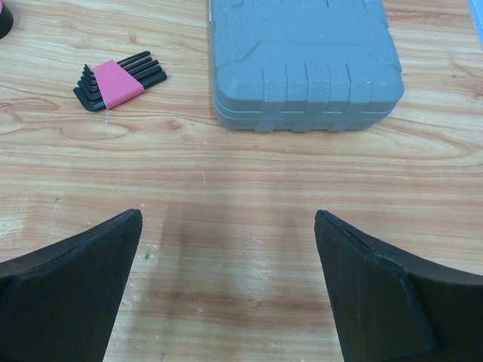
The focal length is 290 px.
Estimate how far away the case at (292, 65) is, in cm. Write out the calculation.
True size: about 11.7 cm
Edge pixels: (212, 65), (400, 65)
Size in pixels = 400 - 212 = 188 px
Distance from the camera = focal length * true size / size in pixels = 290 * 11.7 / 188 = 18.0 cm
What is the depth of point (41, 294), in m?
0.08
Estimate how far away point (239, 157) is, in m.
0.20
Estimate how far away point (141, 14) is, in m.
0.23
